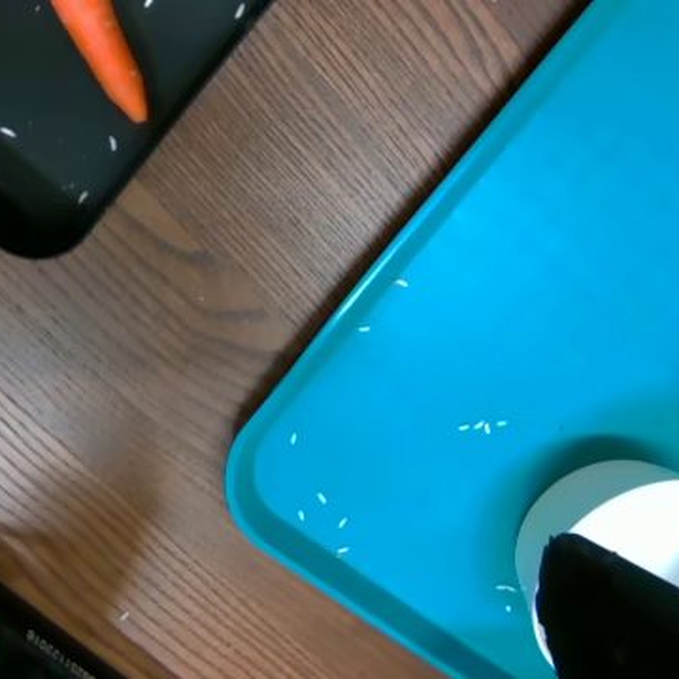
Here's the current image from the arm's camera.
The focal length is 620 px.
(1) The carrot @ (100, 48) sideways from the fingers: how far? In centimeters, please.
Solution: The arm's lateral step to align the jaws with the carrot @ (100, 48) is 5.9 centimeters left.
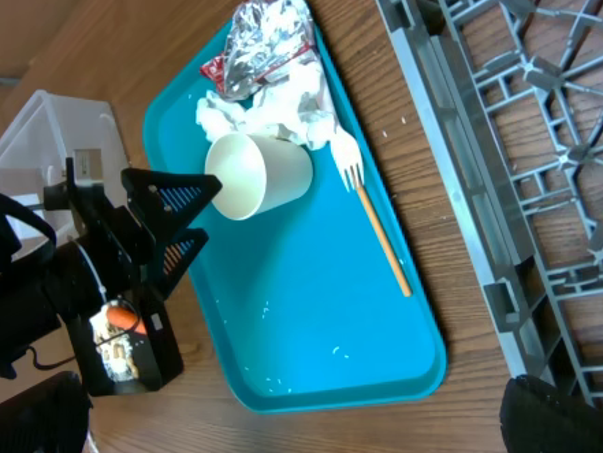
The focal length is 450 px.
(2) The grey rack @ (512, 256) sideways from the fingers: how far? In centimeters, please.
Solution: The arm's lateral step to align the jaws with the grey rack @ (512, 256) is 13.6 centimeters right.
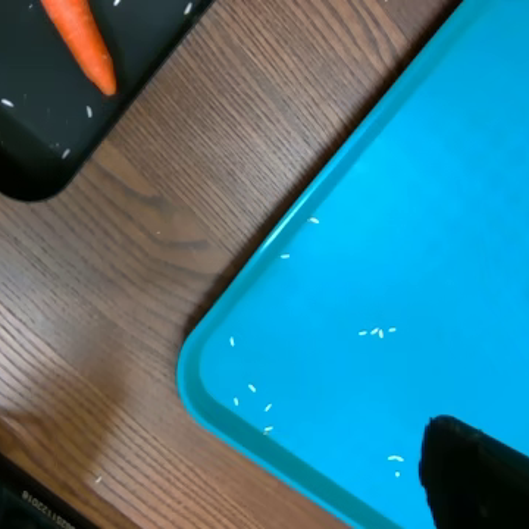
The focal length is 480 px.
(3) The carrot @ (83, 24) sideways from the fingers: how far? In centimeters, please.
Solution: The arm's lateral step to align the jaws with the carrot @ (83, 24) is 5.7 centimeters left.
